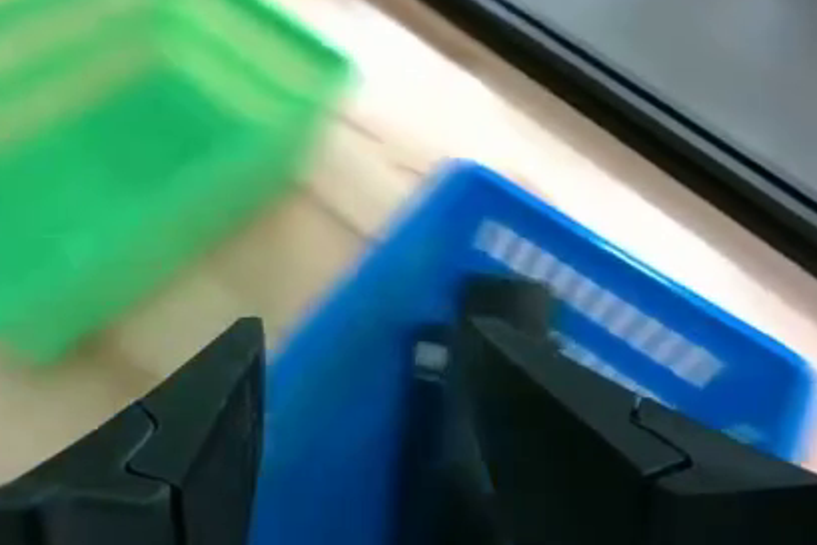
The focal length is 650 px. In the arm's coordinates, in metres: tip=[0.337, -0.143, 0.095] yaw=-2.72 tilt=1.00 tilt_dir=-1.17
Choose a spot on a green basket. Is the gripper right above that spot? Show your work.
Green basket: at (44, 144)
Spot straight below the gripper: (341, 512)
Gap right in the image ~ -0.119 m
Gap up in the image ~ 0.139 m
Image right, in the arm's axes = (cos(yaw), sin(yaw)) = (cos(-2.72), sin(-2.72)) = (-0.912, -0.409)
Image up, in the arm's axes = (-sin(yaw), cos(yaw)) = (0.409, -0.912)
Move = gap right * image right + gap up * image up = -0.119 * (-0.912, -0.409) + 0.139 * (0.409, -0.912) = (0.165, -0.078) m
New position = tip + move = (0.337, -0.143) + (0.165, -0.078) = (0.502, -0.221) m
Length of the move = sqrt(0.165**2 + (-0.078)**2) = 0.183 m
Lined up (within 0.02 m)? 0.183 >= 0.02, so no
